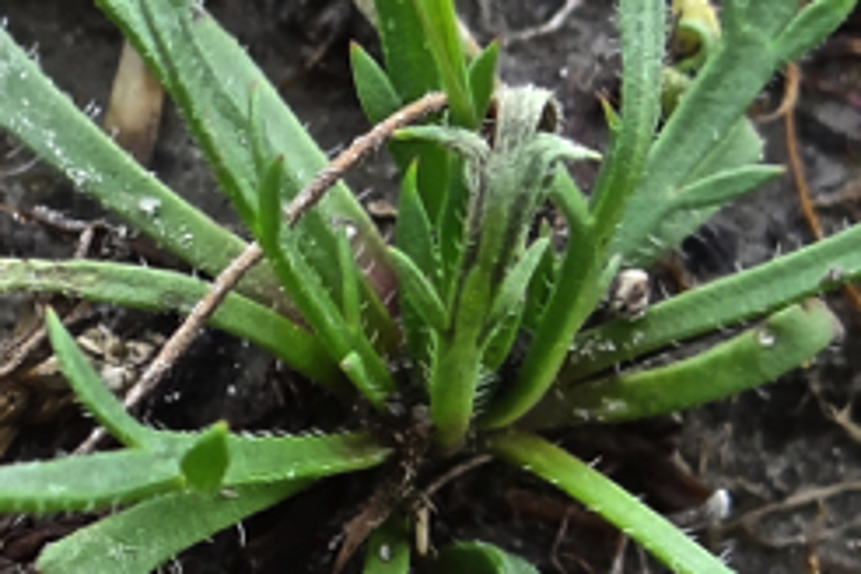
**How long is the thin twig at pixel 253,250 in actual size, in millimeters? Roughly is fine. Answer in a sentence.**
In real life, the thin twig at pixel 253,250 is about 28 millimeters long.

